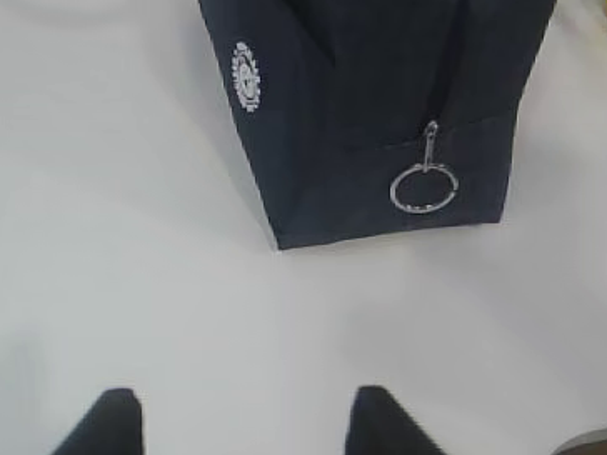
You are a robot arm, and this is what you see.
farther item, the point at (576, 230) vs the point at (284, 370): The point at (576, 230)
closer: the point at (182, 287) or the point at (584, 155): The point at (182, 287)
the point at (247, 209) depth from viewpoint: 17.7 inches
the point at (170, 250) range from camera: 17.0 inches
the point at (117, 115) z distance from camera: 19.0 inches
